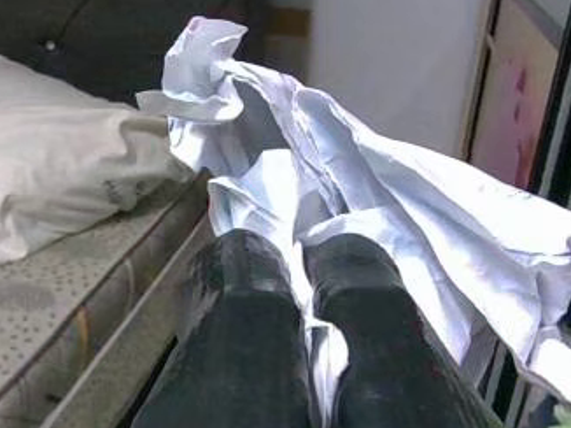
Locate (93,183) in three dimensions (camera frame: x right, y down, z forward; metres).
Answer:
(-0.270, -0.043, 0.982)

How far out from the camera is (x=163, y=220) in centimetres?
106.7

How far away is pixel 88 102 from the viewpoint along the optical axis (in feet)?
3.552

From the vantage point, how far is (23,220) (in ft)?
3.042

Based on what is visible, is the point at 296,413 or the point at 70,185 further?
the point at 70,185

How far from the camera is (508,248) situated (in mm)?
109

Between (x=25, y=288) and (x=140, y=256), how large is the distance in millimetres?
177

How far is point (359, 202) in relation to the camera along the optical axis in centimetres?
12.2

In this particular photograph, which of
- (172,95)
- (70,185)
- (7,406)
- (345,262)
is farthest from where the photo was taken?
(70,185)

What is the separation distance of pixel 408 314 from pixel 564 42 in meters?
0.863

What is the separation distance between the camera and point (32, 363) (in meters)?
0.732

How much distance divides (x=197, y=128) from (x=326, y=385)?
6.8 centimetres

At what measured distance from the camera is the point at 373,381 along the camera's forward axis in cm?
6.5

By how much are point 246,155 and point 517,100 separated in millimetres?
1065

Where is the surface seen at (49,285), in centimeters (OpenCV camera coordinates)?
(-29.3, 8.8, 86.1)

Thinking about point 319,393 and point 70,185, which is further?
point 70,185

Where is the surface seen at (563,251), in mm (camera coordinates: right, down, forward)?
(41, 6, 107)

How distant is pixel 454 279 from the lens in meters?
0.111

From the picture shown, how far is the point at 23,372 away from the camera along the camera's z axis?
0.719 metres

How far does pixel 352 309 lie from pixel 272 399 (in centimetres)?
1.6

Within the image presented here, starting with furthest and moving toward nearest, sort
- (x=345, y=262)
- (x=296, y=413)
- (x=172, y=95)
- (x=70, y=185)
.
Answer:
(x=70, y=185)
(x=172, y=95)
(x=345, y=262)
(x=296, y=413)

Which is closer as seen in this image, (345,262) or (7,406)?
(345,262)

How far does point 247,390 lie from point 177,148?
0.234 feet
